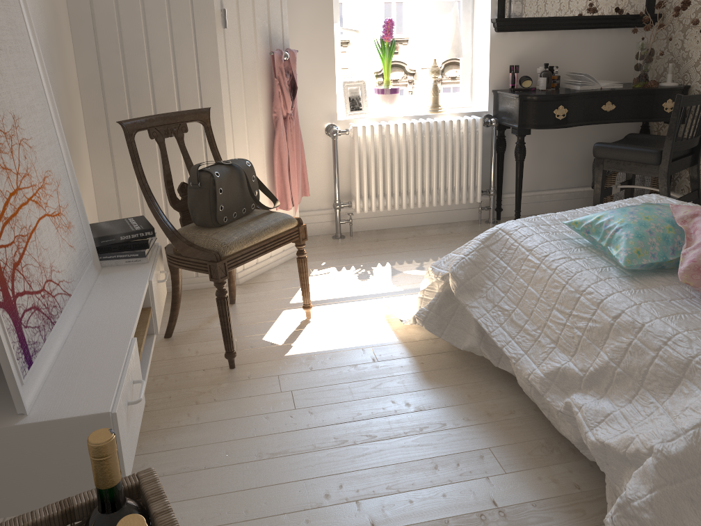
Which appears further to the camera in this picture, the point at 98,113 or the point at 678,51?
the point at 678,51

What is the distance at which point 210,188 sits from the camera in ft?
7.42

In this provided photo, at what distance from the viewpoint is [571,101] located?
3368 mm

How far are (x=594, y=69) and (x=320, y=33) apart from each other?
1758 millimetres

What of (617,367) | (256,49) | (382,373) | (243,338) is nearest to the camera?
(617,367)

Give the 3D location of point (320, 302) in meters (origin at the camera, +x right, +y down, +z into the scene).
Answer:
(-0.14, 0.18, 2.84)

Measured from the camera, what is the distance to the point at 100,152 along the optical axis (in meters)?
2.73

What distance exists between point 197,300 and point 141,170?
0.79m

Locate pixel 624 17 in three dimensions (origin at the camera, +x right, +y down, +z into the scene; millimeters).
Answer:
(1677, -1501, 3629)

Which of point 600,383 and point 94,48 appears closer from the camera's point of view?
point 600,383

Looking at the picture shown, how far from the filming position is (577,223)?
195 cm

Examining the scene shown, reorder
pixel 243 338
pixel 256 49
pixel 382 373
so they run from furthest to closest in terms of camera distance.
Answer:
1. pixel 256 49
2. pixel 243 338
3. pixel 382 373

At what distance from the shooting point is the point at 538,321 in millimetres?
1859

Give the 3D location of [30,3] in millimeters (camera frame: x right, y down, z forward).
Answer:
(-1084, -878, 2005)

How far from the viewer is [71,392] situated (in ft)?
4.48

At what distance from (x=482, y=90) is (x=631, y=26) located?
100 centimetres

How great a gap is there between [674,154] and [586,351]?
190cm

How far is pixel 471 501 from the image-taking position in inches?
65.1

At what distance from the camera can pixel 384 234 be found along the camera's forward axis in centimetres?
374

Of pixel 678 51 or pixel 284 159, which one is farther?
pixel 678 51

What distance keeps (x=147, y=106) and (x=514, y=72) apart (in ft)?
7.22

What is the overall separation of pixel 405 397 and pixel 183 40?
178cm

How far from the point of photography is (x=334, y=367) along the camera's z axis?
230cm
